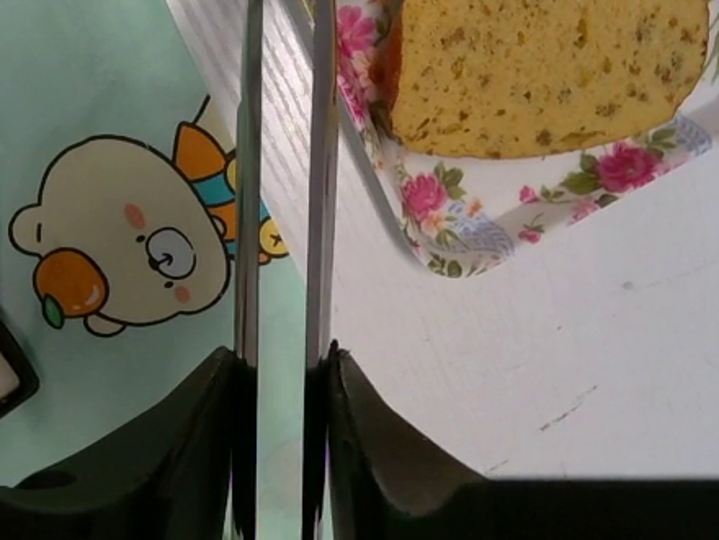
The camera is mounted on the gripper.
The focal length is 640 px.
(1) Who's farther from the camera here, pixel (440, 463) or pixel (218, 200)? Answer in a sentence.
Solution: Pixel (218, 200) is deeper.
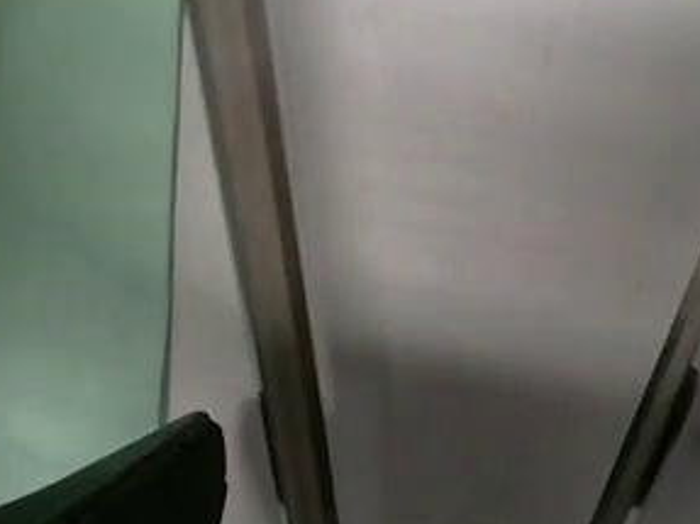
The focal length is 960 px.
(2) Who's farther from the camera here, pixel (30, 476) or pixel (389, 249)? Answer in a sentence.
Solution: Pixel (30, 476) is deeper.
